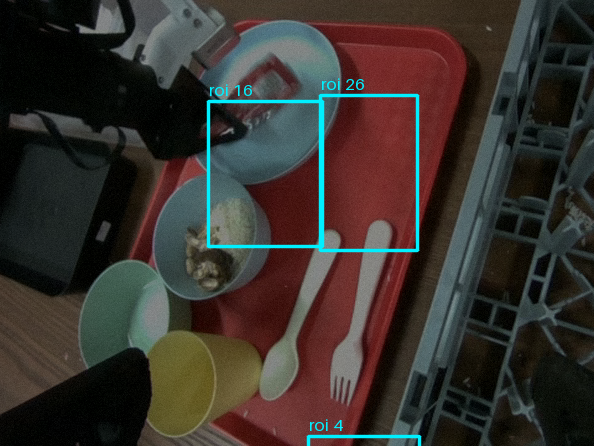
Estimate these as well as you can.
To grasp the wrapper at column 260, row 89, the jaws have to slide left.
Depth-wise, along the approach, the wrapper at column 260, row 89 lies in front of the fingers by 35 cm.
